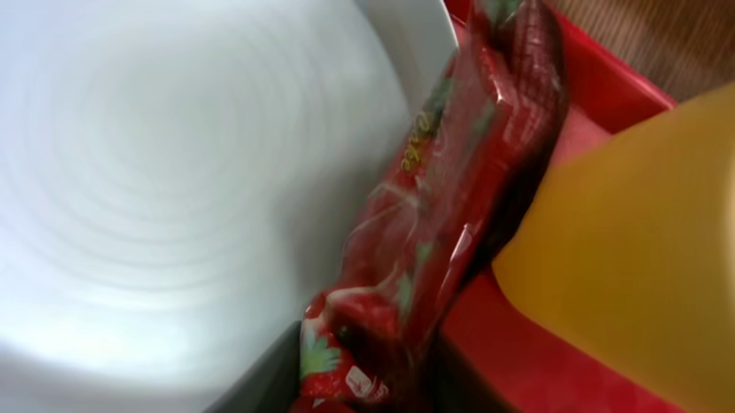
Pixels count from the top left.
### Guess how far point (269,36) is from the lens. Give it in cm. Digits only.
12.4

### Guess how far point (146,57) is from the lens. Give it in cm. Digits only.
11.6

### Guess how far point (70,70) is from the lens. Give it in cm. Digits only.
11.2

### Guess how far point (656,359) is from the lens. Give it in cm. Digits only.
6.0

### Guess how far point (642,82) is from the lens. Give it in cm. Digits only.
13.6

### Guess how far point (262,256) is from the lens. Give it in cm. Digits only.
12.1

